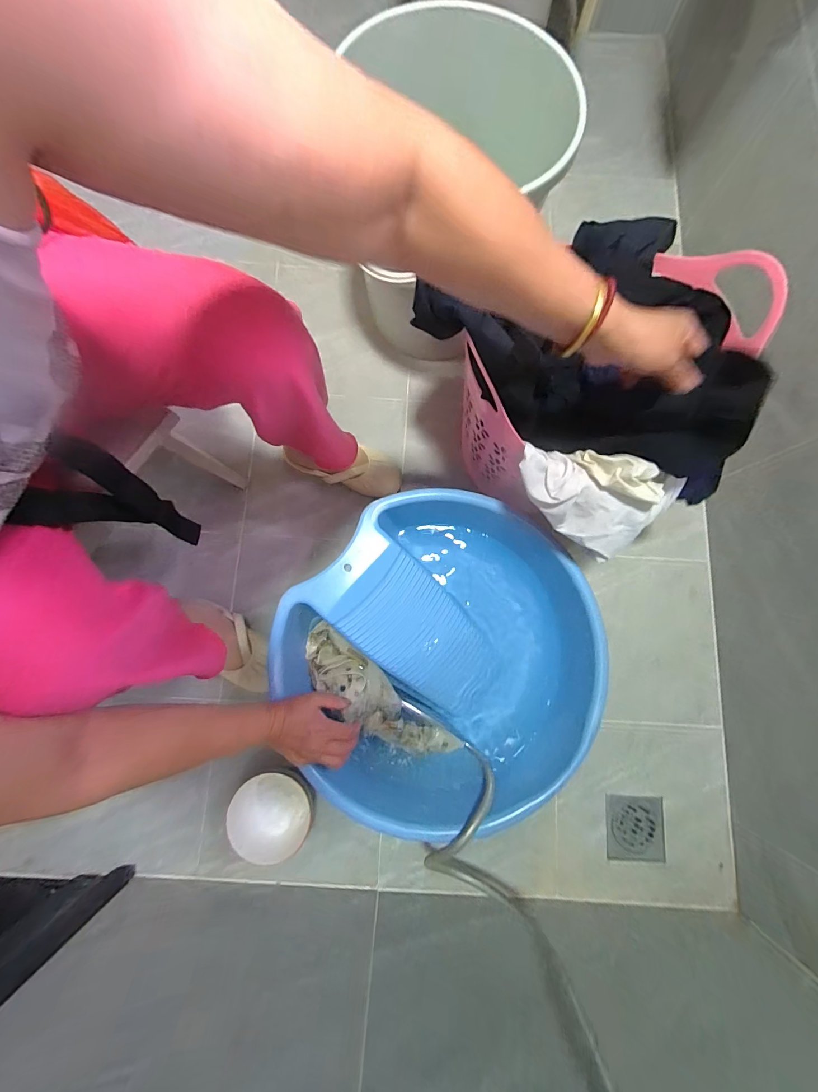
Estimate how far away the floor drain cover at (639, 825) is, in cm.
65.1
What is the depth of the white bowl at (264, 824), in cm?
60.9
